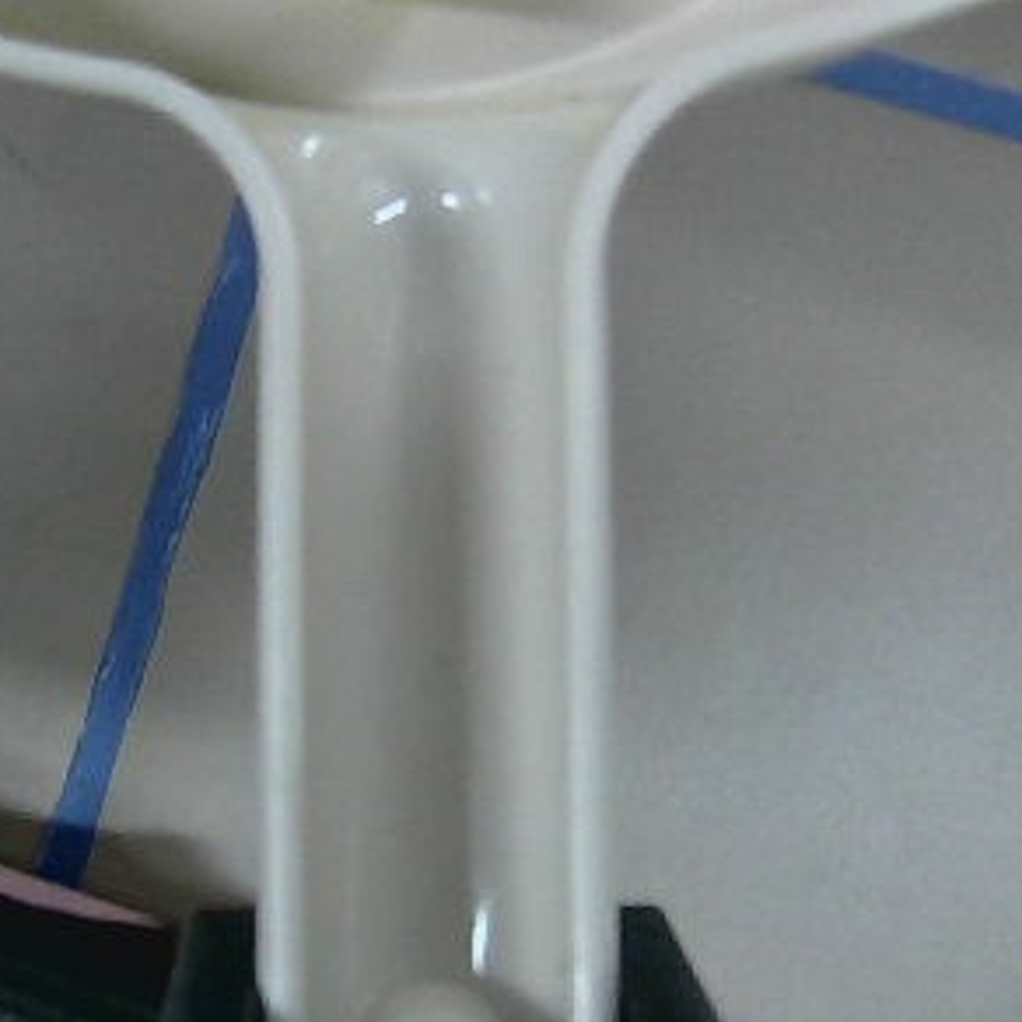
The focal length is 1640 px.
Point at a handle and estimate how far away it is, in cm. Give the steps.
Pixel: (435, 414)
Edges: (269, 803), (605, 802)
Apparent span = sqrt((605 - 269)^2 + (803 - 802)^2) = 336 px
Real span: about 2.9 cm
Depth = focal length * real span / apparent span = 1640 * 2.9 / 336 = 14.2 cm
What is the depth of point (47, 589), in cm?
36.7
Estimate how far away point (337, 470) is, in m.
0.152
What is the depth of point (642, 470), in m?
0.366
